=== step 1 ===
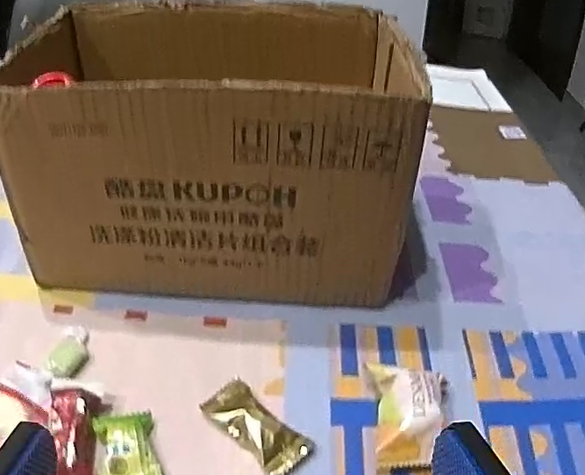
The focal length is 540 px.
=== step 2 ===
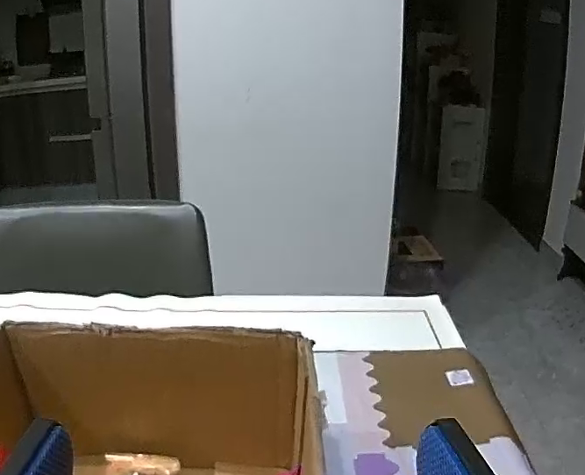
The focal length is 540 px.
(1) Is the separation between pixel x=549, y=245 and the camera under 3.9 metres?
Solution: yes
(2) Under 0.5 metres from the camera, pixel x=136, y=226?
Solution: no
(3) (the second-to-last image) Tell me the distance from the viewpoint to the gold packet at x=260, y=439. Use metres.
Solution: The depth is 0.255 metres.
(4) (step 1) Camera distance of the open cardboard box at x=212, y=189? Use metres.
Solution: Estimated at 0.279 metres.
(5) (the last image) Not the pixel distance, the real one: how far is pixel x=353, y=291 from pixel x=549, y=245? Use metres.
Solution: My estimate is 1.556 metres.
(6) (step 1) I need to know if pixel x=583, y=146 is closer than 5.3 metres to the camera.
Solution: yes
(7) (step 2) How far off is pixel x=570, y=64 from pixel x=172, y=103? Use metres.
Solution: approx 1.990 metres
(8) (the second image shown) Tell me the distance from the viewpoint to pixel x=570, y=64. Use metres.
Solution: About 2.317 metres from the camera.
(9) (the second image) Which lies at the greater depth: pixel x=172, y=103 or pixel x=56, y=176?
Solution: Pixel x=56, y=176.
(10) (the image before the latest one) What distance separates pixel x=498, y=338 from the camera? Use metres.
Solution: Roughly 0.329 metres.
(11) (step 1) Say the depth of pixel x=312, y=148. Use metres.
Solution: About 0.261 metres.
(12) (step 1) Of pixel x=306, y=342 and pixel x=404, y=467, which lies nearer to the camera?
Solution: Pixel x=404, y=467 is closer to the camera.
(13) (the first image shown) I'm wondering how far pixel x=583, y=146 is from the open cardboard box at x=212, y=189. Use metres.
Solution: My estimate is 2.416 metres.
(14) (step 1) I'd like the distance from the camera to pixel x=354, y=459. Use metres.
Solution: The camera is 0.260 metres from pixel x=354, y=459.
